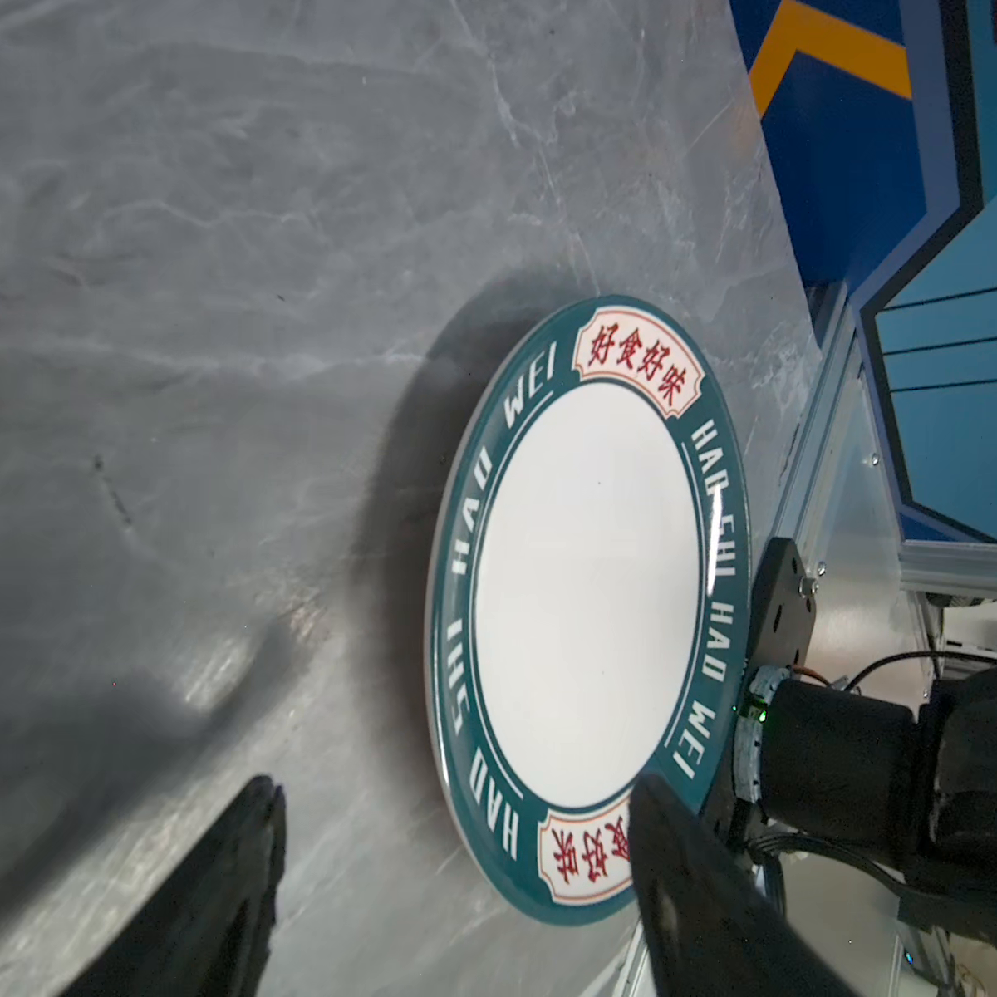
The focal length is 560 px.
Input: In a straight line, how far is the green-rimmed plate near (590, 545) from the fingertips?
1. 0.047 m 2. 0.072 m 3. 0.173 m 4. 0.112 m
Output: 4.
